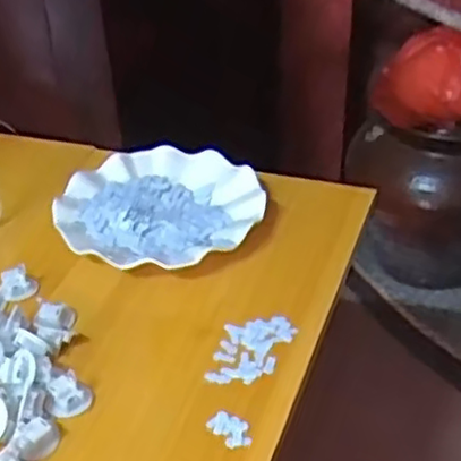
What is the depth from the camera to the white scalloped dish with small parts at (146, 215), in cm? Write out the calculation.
Opposite edges: (51, 207), (267, 207)
Physical size across the view ~ 19.7 cm
Size in the image = 267 - 51 = 216 px
Focal length ~ 780 px
Depth = focal length * physical size / size in the image = 780 * 19.7 / 216 = 71.1 cm
